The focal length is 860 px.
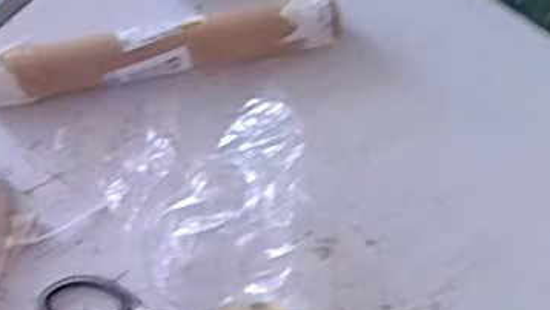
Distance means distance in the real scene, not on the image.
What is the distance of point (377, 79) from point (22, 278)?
35.2cm

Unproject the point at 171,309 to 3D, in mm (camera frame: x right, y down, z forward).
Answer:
(-81, 120, 671)

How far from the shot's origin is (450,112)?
2.547 feet

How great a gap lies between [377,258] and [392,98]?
15.1 cm

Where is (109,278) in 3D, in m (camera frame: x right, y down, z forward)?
(-0.132, 0.099, 0.689)

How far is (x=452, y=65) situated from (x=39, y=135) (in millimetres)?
376

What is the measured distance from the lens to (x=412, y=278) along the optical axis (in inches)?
27.73

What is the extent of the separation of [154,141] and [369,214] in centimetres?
18.8

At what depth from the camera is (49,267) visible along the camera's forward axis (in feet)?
2.22

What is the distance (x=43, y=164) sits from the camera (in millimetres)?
718

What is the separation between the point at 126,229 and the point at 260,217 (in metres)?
0.11

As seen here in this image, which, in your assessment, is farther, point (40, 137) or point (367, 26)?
point (367, 26)

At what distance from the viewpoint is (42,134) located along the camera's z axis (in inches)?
28.54

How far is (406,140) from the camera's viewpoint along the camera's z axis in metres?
0.76

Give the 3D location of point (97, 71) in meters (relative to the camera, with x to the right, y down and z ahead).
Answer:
(-0.150, -0.071, 0.718)

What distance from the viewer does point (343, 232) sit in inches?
28.02

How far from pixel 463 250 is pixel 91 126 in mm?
327

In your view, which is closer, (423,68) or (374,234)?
(374,234)

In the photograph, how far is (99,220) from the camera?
695 millimetres

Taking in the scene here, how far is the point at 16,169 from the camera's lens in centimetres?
71.3
